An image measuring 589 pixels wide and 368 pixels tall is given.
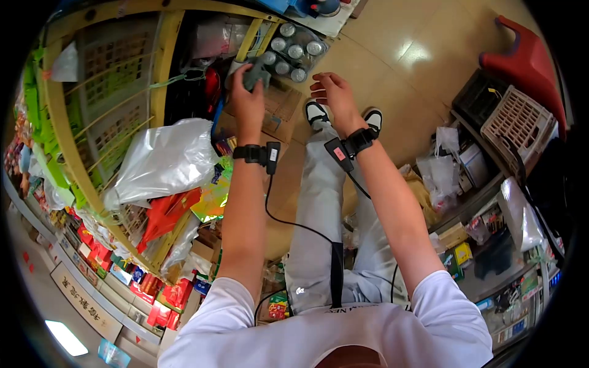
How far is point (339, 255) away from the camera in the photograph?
1.425ft

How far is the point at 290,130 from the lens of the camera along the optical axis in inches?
22.67

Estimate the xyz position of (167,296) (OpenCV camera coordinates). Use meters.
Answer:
(-1.668, 1.667, 1.721)

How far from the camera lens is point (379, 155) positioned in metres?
0.300

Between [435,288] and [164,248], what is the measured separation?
874 millimetres

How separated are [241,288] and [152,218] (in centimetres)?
31.6

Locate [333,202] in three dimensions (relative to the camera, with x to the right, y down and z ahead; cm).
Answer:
(12.7, 9.0, 56.0)

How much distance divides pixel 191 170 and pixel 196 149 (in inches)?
1.65

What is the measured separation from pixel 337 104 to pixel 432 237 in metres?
0.713

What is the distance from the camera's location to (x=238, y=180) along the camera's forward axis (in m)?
0.349

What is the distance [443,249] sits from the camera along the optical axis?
617mm

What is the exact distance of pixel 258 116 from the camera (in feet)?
1.173

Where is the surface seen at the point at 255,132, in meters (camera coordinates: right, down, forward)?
(-0.070, -0.080, 0.361)

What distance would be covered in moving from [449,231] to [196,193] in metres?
1.045

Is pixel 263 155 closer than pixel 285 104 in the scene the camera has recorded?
Yes

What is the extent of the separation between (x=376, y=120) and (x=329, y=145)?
0.584 meters

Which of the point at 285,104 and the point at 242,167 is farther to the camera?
the point at 285,104

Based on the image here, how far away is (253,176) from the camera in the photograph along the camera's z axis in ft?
1.182

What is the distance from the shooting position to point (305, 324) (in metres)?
0.212

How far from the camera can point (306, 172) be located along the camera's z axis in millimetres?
605
